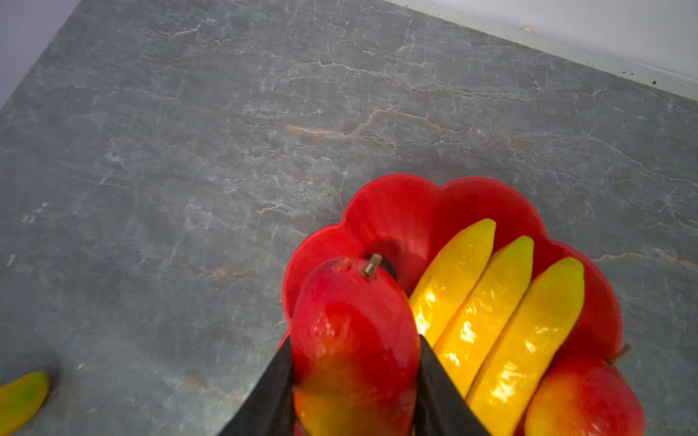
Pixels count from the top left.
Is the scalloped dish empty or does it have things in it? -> It has things in it, including pieces of fruit.
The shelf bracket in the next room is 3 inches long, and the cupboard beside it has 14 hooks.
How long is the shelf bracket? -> 3 inches
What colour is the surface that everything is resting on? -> It is grey, with some lighter and brownish veins.
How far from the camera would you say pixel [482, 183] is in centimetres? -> 20.0
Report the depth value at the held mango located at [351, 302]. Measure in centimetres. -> 7.1
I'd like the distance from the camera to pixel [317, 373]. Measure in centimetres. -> 6.9
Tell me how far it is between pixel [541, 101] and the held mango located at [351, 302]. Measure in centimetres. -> 30.9
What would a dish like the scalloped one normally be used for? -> It is normally used for holding or serving food such as fruit.
